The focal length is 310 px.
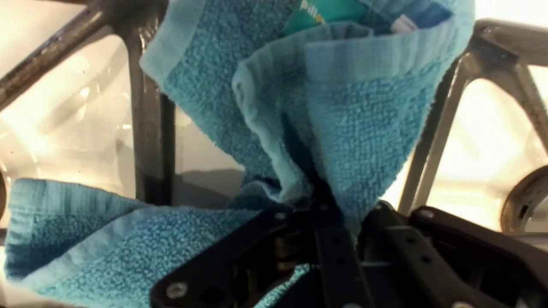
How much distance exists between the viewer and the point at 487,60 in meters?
0.16

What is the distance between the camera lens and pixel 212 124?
130 millimetres

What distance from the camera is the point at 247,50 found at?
122mm

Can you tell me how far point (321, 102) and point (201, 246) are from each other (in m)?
0.07

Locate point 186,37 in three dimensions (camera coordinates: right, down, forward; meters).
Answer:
(-0.034, -0.045, 0.118)

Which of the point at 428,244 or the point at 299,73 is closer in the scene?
the point at 428,244

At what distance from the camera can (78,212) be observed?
132 millimetres

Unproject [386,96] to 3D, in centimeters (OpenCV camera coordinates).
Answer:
(4.0, -2.1, 11.3)

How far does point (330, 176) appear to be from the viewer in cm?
12.2

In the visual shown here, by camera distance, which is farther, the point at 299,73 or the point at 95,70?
the point at 95,70

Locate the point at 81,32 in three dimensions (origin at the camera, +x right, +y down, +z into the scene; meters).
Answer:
(-0.071, -0.046, 0.116)

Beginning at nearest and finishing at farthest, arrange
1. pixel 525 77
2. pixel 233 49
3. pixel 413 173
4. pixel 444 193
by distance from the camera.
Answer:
pixel 233 49 → pixel 525 77 → pixel 413 173 → pixel 444 193

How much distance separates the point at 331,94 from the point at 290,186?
4.2 centimetres

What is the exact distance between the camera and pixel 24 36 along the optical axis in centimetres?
15.7

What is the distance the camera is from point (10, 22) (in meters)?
0.15

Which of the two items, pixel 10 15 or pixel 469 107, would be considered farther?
pixel 469 107

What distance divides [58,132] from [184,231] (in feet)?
0.35

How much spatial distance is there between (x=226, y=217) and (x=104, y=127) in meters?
0.10

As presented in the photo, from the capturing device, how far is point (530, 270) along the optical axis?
91 millimetres

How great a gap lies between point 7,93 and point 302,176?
11.6 centimetres

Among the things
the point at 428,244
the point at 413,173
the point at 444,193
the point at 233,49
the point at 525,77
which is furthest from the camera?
the point at 444,193

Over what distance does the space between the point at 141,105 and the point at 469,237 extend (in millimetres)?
147

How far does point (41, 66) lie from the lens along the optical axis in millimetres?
115
